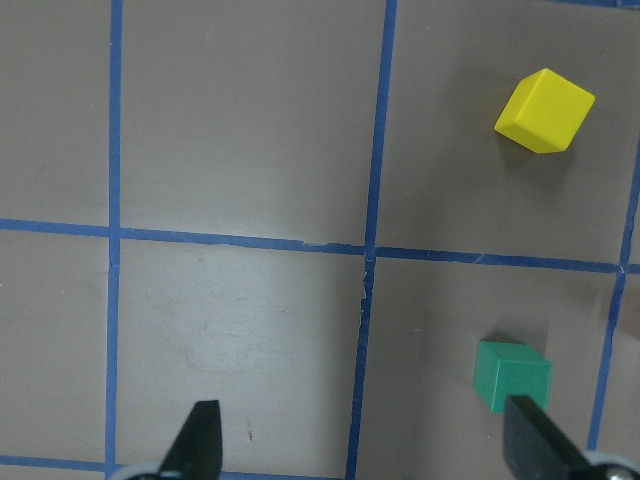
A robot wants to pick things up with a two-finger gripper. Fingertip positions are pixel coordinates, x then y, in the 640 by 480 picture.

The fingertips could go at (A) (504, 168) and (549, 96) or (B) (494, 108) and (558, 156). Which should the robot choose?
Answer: B

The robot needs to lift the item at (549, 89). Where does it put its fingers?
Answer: [[522, 69], [551, 161]]

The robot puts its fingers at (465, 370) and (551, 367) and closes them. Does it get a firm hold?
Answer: Yes

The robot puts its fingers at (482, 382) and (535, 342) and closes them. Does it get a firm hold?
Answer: No

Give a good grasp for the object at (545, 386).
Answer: [[473, 404], [543, 341]]

